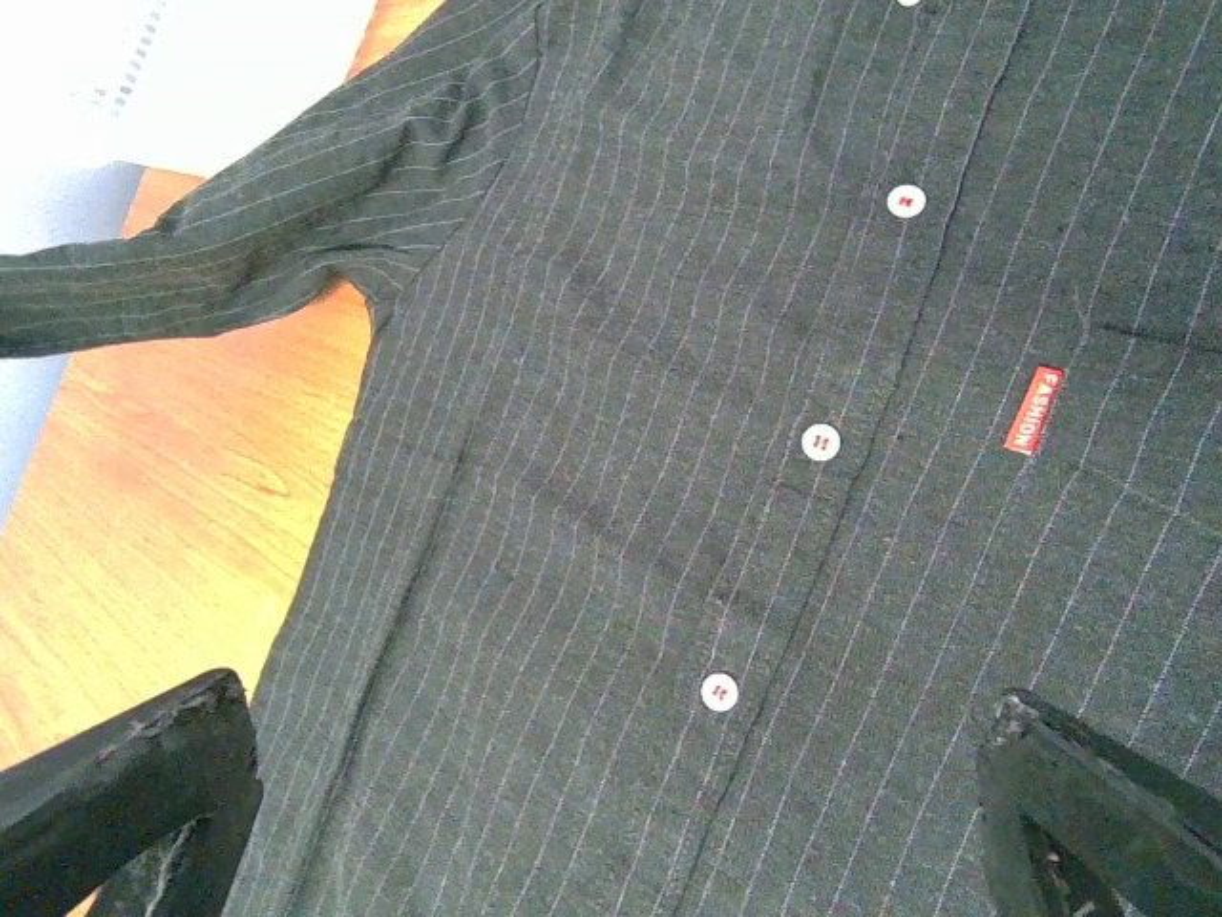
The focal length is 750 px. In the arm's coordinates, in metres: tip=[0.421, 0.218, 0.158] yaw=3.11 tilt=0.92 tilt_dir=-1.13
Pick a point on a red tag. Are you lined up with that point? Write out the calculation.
Red tag: pixel (1024, 434)
Spot straight below the gripper: (881, 695)
Offset right in the image ≈ 0.046 m
Offset up in the image ≈ 0.068 m
Image right, in the arm's axes = (cos(yaw), sin(yaw)) = (cos(3.11), sin(3.11)) = (-1.000, 0.032)
Image up, in the arm's axes = (-sin(yaw), cos(yaw)) = (-0.032, -1.000)
Move = offset right × image right + offset up × image up = 0.046 × (-1.000, 0.032) + 0.068 × (-0.032, -1.000) = (-0.048, -0.067) m
Goal = tip + move = (0.421, 0.218) + (-0.048, -0.067) = (0.373, 0.151) m
Distance to move = √((-0.048)² + (-0.067)²) = 0.082 m
Lined up (within 0.02 m)? 0.082 ≥ 0.02, so no
